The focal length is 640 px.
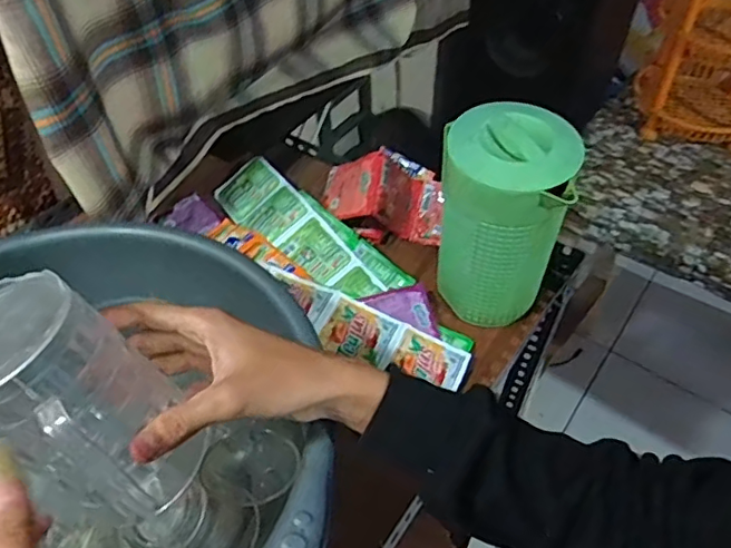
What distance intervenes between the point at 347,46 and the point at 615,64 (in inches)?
39.08

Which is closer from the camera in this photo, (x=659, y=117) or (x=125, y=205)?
(x=125, y=205)

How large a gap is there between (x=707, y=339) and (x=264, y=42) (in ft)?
5.02

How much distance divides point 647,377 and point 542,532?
4.931 ft

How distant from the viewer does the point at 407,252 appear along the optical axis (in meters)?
0.71

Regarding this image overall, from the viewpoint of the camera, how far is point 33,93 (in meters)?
0.49

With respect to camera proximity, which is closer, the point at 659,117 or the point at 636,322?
the point at 659,117

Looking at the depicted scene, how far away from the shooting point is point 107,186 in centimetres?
57.8

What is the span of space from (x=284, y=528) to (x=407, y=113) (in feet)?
3.33

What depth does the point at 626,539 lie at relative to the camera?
1.262ft

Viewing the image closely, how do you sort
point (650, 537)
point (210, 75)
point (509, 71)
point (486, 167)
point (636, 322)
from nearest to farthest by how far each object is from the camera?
point (650, 537)
point (486, 167)
point (210, 75)
point (509, 71)
point (636, 322)

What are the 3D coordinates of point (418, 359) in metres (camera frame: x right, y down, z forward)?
(0.049, 0.079, 0.595)

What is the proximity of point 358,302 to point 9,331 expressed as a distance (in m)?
0.36

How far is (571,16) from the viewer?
43.61 inches

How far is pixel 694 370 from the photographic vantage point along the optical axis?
1.73 m

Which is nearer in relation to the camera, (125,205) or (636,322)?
(125,205)

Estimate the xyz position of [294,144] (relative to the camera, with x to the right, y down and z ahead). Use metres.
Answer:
(-0.089, -0.164, 0.805)

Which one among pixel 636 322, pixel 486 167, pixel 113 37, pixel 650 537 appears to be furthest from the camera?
pixel 636 322

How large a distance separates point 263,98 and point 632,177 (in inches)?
25.28

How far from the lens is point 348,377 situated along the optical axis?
362 mm

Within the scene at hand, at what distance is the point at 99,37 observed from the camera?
0.55 metres

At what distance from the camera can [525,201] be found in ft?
1.62

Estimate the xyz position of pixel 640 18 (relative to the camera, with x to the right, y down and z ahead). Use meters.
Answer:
(0.649, -0.604, 1.509)
